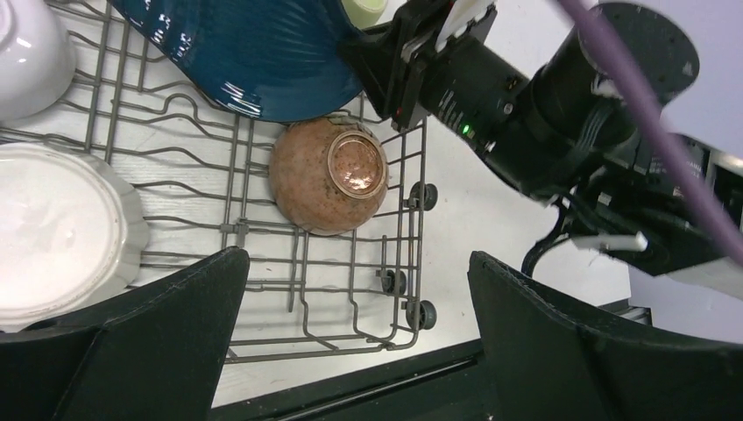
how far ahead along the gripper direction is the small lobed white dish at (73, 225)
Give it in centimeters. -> 7.4 cm
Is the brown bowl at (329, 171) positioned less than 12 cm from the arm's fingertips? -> no
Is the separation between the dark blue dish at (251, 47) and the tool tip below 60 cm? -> yes
